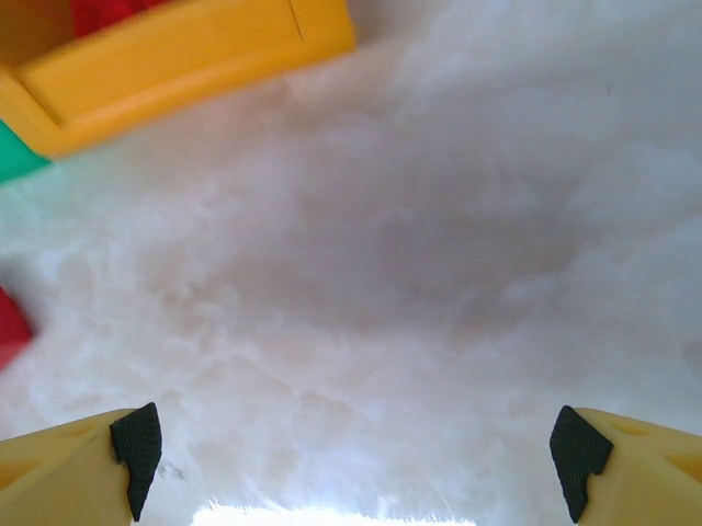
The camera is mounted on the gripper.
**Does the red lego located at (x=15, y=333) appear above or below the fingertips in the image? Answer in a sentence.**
In the image, the red lego located at (x=15, y=333) is above the fingertips.

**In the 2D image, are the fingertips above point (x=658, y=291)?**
No.

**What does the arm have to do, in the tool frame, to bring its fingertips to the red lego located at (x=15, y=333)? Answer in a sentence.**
Shift 0.144 m to the left, 0.033 m down and 0.084 m forward.

